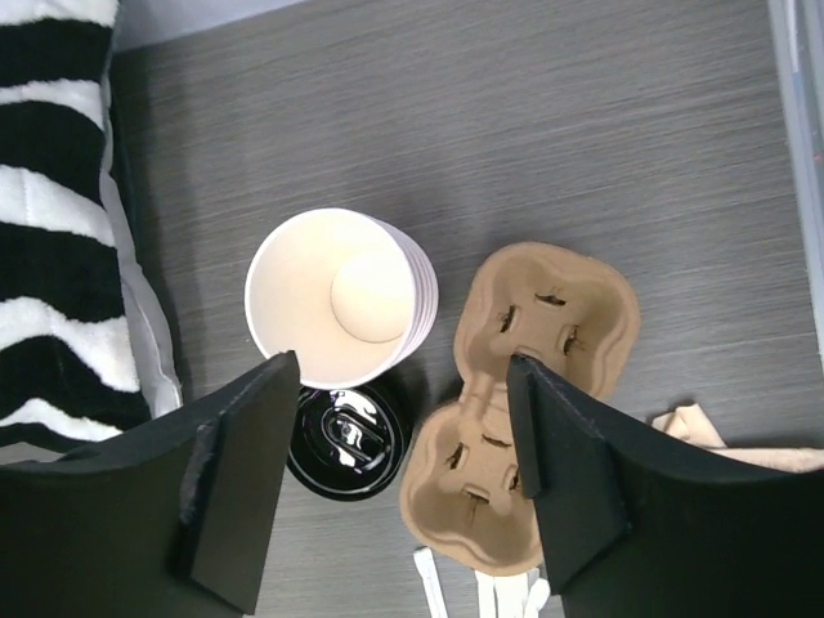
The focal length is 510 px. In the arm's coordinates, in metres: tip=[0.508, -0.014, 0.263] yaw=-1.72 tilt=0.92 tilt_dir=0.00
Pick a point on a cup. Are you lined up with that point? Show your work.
Cup: pixel (341, 289)
Spot straight below the gripper: (462, 344)
Gap right in the image: about -0.080 m
Gap up in the image: about 0.036 m
Image right, in the arm's axes = (cos(yaw), sin(yaw)) = (cos(-1.72), sin(-1.72)) = (-0.149, -0.989)
Image up, in the arm's axes = (-sin(yaw), cos(yaw)) = (0.989, -0.149)
Move = gap right * image right + gap up * image up = -0.080 * (-0.149, -0.989) + 0.036 * (0.989, -0.149) = (0.048, 0.074) m
Target = tip + move = (0.508, -0.014) + (0.048, 0.074) = (0.556, 0.060) m
Distance to move = sqrt(0.048^2 + 0.074^2) = 0.088 m
Lined up (within 0.02 m)? 0.088 >= 0.02, so no
